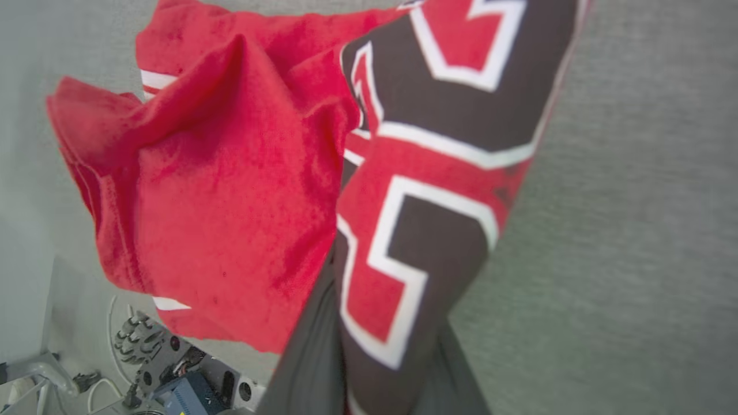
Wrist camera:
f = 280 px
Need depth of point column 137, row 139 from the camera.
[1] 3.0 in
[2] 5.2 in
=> 2
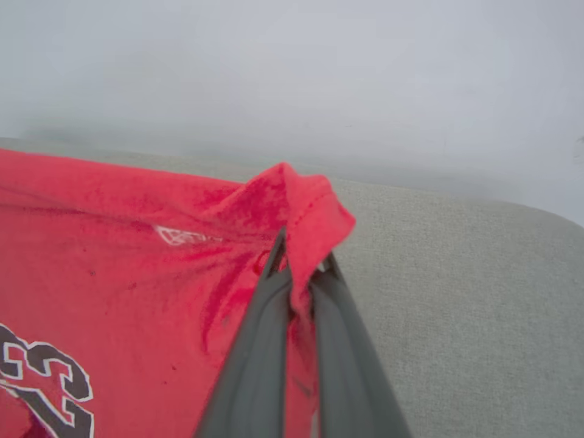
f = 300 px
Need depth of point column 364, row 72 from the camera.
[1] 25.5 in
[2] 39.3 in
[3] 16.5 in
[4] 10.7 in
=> 3
